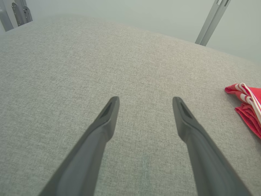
Q1. What's the range from the camera to the spot at pixel (21, 104), in cm? Roughly is fine. Leave out the unit.
A1. 16

Q2. Is it the case that the spot at pixel (36, 29) lies farther from the camera than the spot at pixel (102, 88)? Write 1 for yes and 0 for no.
A2. 1

Q3. Say how far the spot at pixel (102, 88) is from the spot at pixel (52, 48). Answer in cm. Roughly is fine. Leave out the unit.
A3. 13

Q4. How far is the spot at pixel (42, 168) from me, looking through this camera, in cm? Roughly is fine. Leave out the unit.
A4. 13

Q5. Estimate the camera's range to the spot at pixel (34, 85). Answer in cm. Roughly is fine. Leave out the unit.
A5. 18

